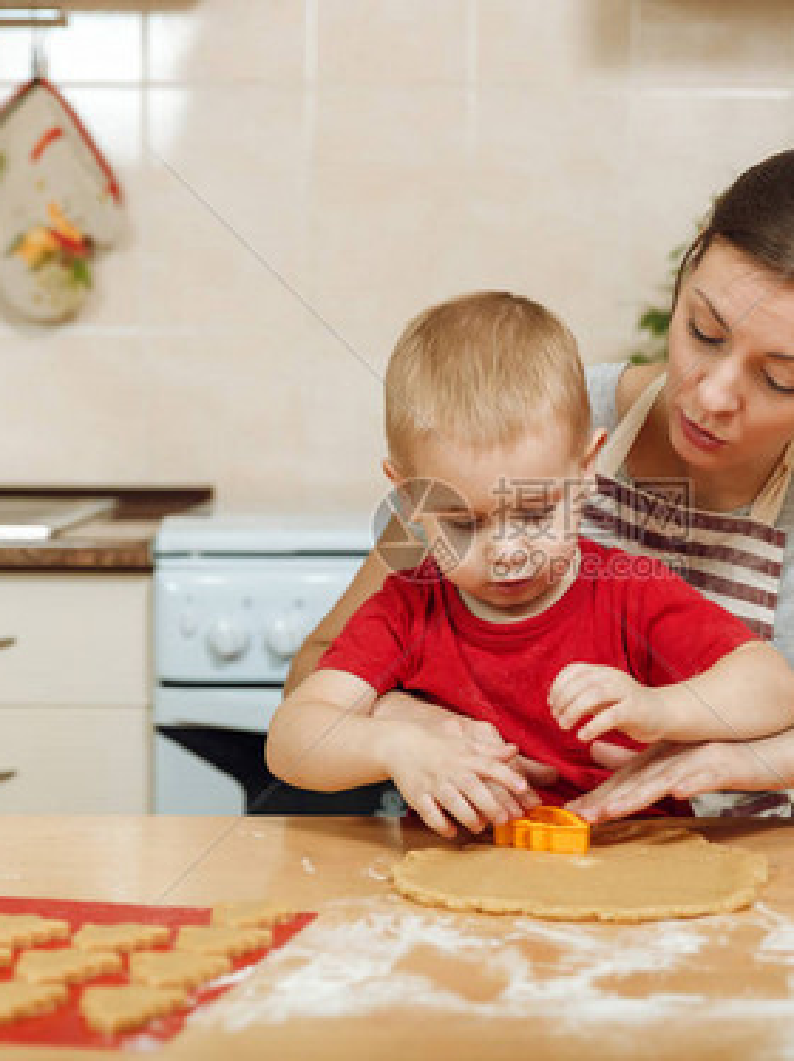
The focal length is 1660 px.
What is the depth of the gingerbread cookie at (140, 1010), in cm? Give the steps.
Edge pixels: (80, 1008), (188, 1001)
Actual size ≈ 4.9 cm
Size in pixels = √((188 − 80)² + (1008 − 1001)²) = 108 px
Distance from the camera = focal length × actual size / size in pixels = 1660 × 4.9 / 108 = 75.3 cm
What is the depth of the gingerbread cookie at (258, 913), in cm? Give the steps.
Edge pixels: (210, 913), (296, 913)
Actual size ≈ 4.6 cm
Size in pixels = 296 − 210 = 86 px
Distance from the camera = focal length × actual size / size in pixels = 1660 × 4.6 / 86 = 88.8 cm
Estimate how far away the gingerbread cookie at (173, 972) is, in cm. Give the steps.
Edge pixels: (128, 964), (230, 970)
Actual size ≈ 5.0 cm
Size in pixels = √((230 − 128)² + (970 − 964)²) = 102 px
Distance from the camera = focal length × actual size / size in pixels = 1660 × 5.0 / 102 = 81.4 cm
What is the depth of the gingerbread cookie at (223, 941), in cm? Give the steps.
Edge pixels: (174, 940), (273, 942)
Actual size ≈ 5.1 cm
Size in pixels = √((273 − 174)² + (942 − 940)²) = 99 px
Distance from the camera = focal length × actual size / size in pixels = 1660 × 5.1 / 99 = 85.5 cm
